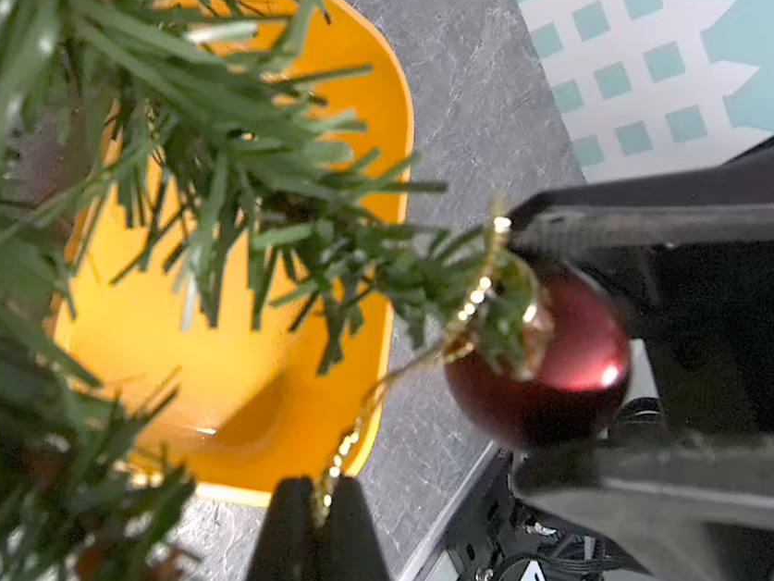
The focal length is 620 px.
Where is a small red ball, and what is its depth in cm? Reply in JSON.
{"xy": [562, 406], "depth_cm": 8.6}
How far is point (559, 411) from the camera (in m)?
0.087
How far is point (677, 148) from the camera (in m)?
0.614
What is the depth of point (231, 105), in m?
0.074
